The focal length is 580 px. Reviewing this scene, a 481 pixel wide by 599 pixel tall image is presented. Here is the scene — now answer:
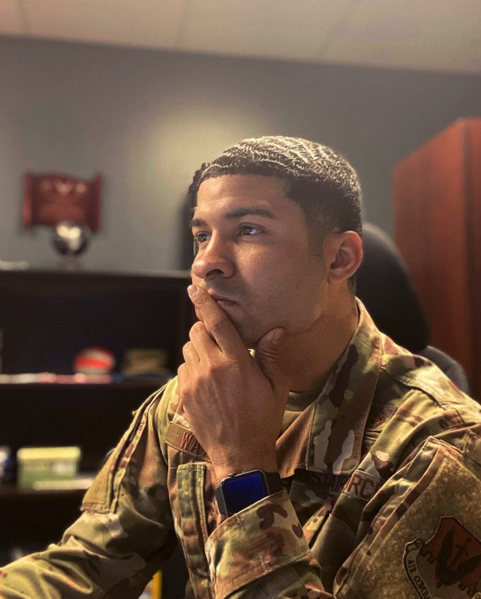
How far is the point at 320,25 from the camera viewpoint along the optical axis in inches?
49.4

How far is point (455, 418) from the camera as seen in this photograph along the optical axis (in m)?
0.59

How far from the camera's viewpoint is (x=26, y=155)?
1.86m

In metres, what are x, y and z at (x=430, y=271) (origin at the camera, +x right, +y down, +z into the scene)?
(0.35, -0.05, 1.08)

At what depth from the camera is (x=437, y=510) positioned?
20.8 inches

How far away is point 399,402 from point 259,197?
26 cm

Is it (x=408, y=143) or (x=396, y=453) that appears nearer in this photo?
(x=396, y=453)

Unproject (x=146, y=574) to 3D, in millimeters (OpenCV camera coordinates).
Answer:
(-119, 348, 724)

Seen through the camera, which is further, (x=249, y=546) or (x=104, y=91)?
(x=104, y=91)

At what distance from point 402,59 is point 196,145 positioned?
65cm

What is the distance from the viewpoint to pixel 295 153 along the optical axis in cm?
55

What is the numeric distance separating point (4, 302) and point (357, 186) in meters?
1.29

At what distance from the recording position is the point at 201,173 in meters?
0.59

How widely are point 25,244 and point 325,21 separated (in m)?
1.21

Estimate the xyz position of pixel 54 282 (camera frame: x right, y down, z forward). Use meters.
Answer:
(-0.42, -0.04, 1.31)

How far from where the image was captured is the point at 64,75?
5.06 feet

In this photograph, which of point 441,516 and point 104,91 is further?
point 104,91

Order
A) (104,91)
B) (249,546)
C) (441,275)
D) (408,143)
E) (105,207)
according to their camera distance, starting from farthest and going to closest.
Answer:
(105,207) > (104,91) > (408,143) > (441,275) > (249,546)

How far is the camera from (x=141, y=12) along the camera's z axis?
1254 mm

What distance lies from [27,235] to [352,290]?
61.9 inches

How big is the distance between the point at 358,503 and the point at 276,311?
21 centimetres

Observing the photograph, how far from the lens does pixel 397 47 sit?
46.1 inches

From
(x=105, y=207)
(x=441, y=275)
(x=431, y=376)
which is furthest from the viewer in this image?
(x=105, y=207)
